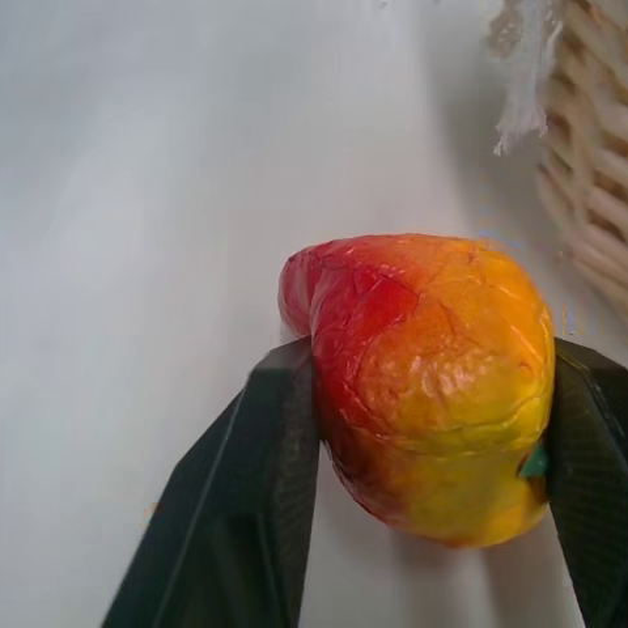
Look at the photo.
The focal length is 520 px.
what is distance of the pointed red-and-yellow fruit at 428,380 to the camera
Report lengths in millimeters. Looks like 71 mm.
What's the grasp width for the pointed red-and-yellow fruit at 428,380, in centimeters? Approximately 3.6 cm.
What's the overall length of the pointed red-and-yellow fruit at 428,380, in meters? Around 0.051 m, longest side.
